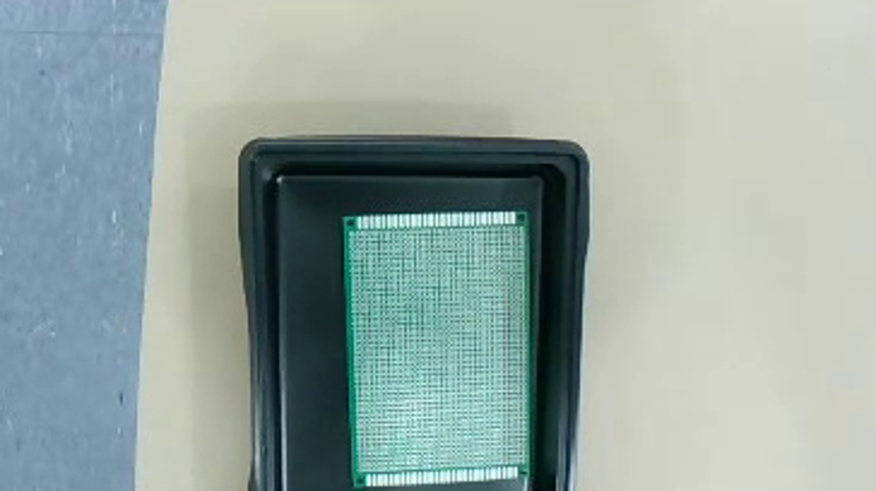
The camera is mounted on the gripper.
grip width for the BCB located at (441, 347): 79 millimeters
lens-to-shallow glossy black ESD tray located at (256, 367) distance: 338 millimeters
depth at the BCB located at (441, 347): 371 millimeters
